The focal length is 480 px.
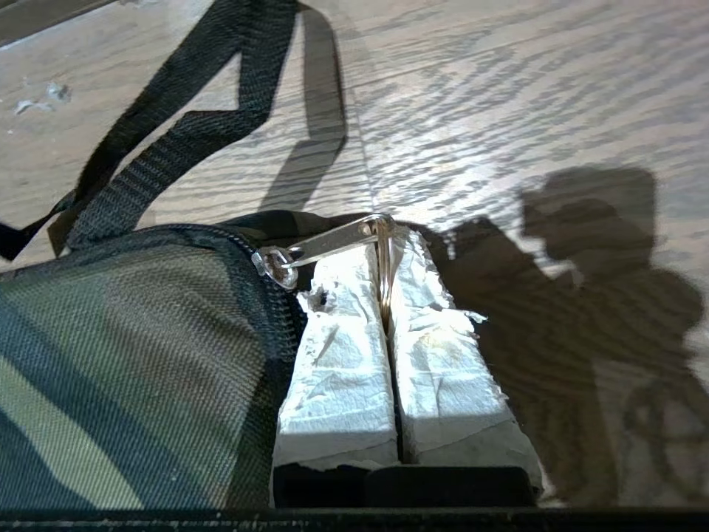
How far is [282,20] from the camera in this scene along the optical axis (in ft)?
0.932

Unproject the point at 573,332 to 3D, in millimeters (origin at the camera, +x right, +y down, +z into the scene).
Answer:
(116, 35, 257)

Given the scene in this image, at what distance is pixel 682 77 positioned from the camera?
236mm

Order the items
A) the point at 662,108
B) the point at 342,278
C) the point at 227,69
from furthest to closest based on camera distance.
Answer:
the point at 227,69
the point at 662,108
the point at 342,278

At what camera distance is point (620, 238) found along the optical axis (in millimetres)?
248

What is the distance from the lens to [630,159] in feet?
0.802

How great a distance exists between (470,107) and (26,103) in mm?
331

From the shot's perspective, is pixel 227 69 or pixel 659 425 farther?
pixel 227 69

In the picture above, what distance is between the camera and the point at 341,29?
0.279 meters

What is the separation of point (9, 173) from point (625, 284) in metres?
0.438

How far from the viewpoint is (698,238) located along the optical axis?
23.9 centimetres

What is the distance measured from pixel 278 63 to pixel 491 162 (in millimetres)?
141

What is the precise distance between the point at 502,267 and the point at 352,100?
5.09 inches

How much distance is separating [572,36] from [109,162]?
294mm

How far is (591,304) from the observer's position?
0.835 feet

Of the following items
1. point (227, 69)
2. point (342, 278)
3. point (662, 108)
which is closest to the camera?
point (342, 278)

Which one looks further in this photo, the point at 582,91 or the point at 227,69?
the point at 227,69

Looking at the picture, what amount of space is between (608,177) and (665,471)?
0.506 ft

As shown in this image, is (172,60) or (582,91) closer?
(582,91)

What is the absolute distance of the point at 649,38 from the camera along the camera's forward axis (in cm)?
23.8

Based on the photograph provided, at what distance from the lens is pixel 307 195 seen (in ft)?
0.953

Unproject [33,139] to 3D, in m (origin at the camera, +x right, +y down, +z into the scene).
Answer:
(-0.249, -0.098, 0.355)

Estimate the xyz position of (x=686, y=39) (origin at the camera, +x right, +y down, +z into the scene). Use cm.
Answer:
(16.0, -10.9, 23.4)
